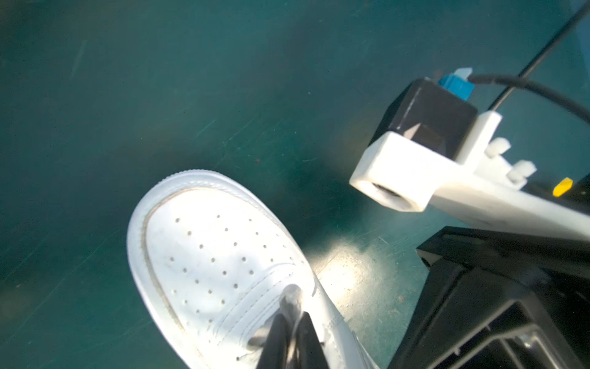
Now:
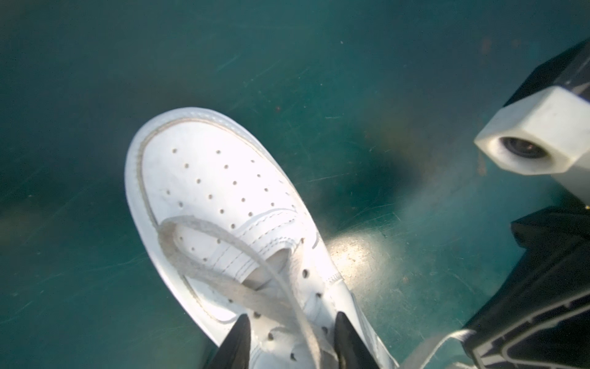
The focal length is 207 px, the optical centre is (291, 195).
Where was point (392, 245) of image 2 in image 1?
[383, 267]
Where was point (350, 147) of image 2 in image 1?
[330, 183]
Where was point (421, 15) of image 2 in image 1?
[376, 60]
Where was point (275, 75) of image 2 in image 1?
[252, 131]
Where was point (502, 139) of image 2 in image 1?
moved
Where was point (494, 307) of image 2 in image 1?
moved
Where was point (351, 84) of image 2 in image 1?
[322, 127]
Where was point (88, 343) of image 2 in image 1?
out of view
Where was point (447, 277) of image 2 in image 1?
hidden
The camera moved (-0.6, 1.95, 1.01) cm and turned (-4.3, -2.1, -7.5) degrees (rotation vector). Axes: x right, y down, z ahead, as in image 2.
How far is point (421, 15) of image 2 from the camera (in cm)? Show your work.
Same point in image 1: (376, 60)
Lens distortion: small, but non-square pixels can throw off triangulation
Depth ≈ 18.0 cm
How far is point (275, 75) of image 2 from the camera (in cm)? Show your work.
Same point in image 1: (252, 131)
Lens distortion: small, but non-square pixels can throw off triangulation
Depth ≈ 15.4 cm
